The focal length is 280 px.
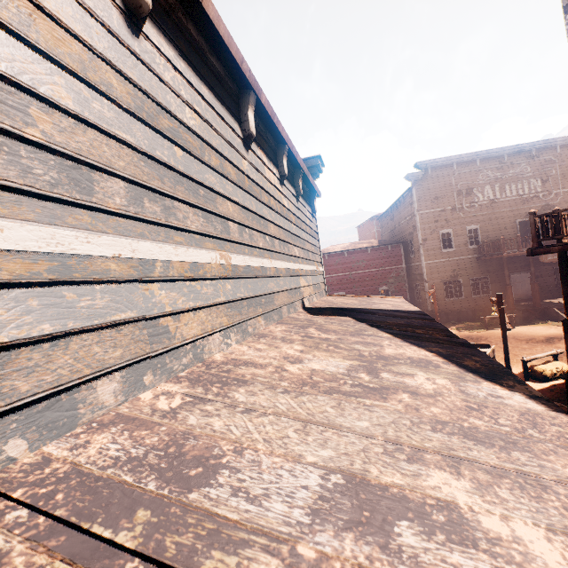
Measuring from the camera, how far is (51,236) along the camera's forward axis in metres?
1.15

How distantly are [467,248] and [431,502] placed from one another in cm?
2566

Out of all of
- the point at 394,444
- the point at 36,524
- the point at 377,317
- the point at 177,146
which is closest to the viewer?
the point at 36,524

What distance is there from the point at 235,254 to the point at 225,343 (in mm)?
884

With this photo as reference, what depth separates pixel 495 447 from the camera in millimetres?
1266

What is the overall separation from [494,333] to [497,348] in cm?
363

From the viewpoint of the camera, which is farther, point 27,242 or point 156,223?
point 156,223

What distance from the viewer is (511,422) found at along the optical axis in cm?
151

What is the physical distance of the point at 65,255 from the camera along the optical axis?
1.20 meters

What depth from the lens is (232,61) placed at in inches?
115

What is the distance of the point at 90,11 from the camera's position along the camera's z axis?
1.49 m

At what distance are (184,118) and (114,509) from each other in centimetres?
240

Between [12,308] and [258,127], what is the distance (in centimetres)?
387

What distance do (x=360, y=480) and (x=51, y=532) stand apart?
3.00 feet

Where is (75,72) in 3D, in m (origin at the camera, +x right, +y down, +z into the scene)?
(-0.99, -1.01, 1.35)

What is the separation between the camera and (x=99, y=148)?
1.44 metres

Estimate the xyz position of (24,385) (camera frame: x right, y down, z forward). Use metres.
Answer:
(-0.92, 0.36, 1.00)

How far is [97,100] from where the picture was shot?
1.46 meters

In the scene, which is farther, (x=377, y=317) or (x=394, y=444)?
(x=377, y=317)

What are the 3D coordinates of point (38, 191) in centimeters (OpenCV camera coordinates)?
(-97, -37, 113)

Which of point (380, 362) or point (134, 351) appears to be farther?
point (380, 362)

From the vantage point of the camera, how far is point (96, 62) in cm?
149

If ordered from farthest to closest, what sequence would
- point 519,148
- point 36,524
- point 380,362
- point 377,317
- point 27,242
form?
point 519,148 > point 377,317 > point 380,362 > point 27,242 > point 36,524
